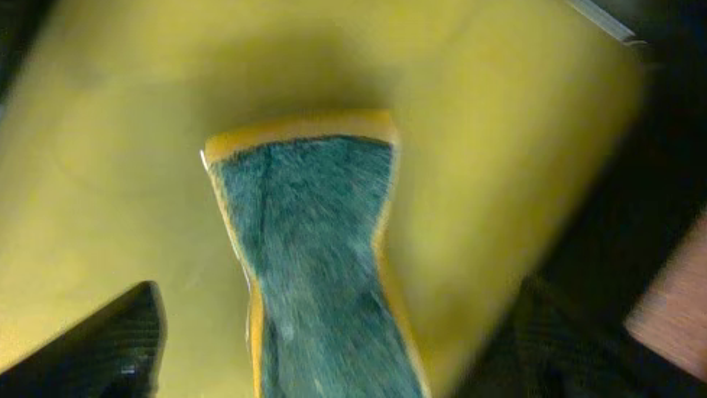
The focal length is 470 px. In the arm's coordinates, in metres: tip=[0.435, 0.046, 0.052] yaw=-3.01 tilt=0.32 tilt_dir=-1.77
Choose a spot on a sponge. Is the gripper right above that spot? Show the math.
Sponge: pixel (300, 171)
Where the gripper would land: (327, 243)
Error right in the image ≈ -0.007 m
Error up in the image ≈ 0.020 m
Image right, in the arm's axes = (cos(yaw), sin(yaw)) = (cos(-3.01), sin(-3.01)) = (-0.991, -0.131)
Image up, in the arm's axes = (-sin(yaw), cos(yaw)) = (0.131, -0.991)
Move = error right × image right + error up × image up = -0.007 × (-0.991, -0.131) + 0.020 × (0.131, -0.991) = (0.010, -0.019) m
Goal = tip + move = (0.435, 0.046) + (0.010, -0.019) = (0.445, 0.027) m
Length of the move = √(0.010² + (-0.019)²) = 0.021 m
Lined up (within 0.02 m)? 0.021 ≥ 0.02, so no
